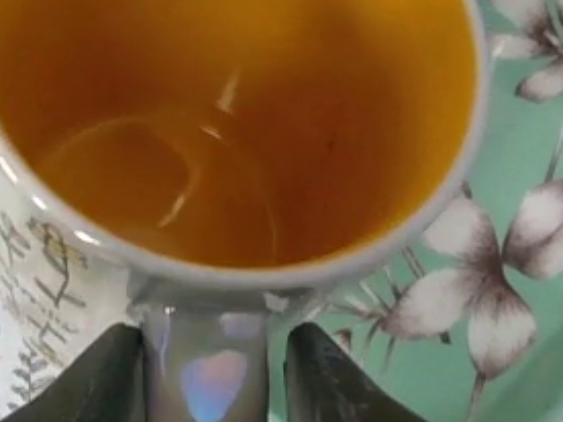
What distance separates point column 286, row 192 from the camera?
Around 8.3 inches.
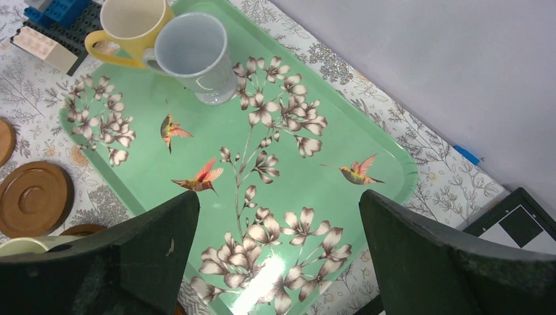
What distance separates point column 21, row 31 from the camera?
Around 16.3 inches.
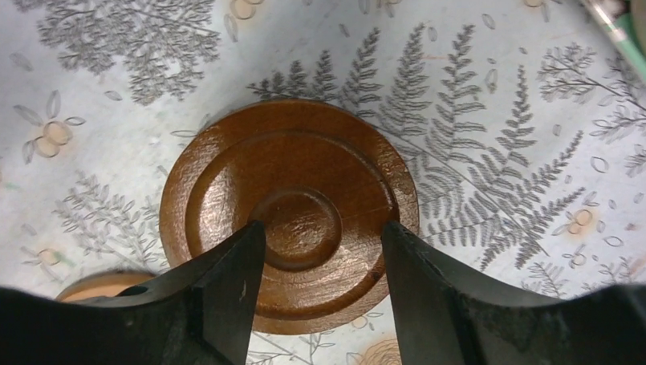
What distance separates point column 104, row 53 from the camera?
Around 5.1 inches.
